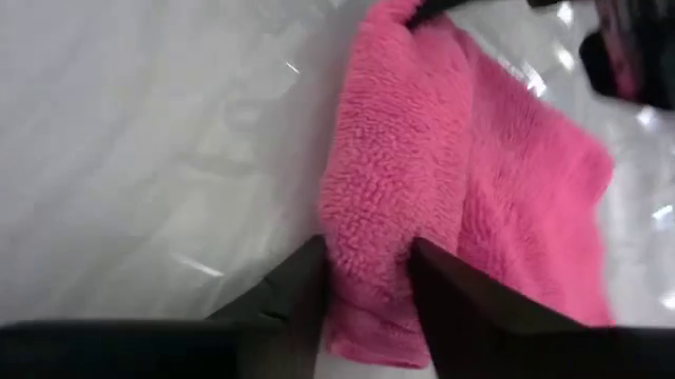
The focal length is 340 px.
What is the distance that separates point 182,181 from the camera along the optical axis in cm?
8.3

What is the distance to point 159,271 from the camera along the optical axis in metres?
0.077

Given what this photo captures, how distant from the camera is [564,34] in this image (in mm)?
252

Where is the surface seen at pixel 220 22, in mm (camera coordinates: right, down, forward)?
(-34, -48, 96)

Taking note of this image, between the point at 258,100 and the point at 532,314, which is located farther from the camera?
the point at 258,100

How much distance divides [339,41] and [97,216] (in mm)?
96

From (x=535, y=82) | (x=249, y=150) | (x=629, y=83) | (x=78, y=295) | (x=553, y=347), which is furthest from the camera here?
(x=535, y=82)

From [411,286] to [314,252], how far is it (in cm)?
3.2

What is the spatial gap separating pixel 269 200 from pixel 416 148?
0.178ft

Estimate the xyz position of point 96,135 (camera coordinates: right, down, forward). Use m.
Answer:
(-0.054, -0.012, 0.074)

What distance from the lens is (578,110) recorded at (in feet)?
0.832

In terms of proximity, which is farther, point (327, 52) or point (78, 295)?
point (327, 52)

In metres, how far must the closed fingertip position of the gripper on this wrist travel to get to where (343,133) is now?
0.039

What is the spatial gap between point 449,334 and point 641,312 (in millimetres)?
278

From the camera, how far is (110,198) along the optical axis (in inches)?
2.89

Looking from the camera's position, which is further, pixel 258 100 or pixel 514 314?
pixel 258 100

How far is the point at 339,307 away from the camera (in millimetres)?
99

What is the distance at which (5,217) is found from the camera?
6.3 cm

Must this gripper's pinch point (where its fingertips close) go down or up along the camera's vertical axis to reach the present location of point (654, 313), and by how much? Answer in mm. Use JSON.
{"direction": "down", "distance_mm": 80}

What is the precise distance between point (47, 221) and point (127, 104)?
0.030m

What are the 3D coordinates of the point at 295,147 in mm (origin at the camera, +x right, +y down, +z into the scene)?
(-14, -13, 104)

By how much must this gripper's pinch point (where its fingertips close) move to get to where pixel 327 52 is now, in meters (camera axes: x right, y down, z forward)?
(-0.015, -0.068, 0.012)

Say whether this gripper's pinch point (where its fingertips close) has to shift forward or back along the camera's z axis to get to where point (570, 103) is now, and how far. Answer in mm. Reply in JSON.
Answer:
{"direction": "forward", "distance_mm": 138}

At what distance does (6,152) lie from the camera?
0.214 feet

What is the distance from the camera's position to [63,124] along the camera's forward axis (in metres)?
0.071

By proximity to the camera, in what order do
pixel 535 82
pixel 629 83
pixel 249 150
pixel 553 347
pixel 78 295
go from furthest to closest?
1. pixel 535 82
2. pixel 629 83
3. pixel 249 150
4. pixel 78 295
5. pixel 553 347

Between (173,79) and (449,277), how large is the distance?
0.083 metres
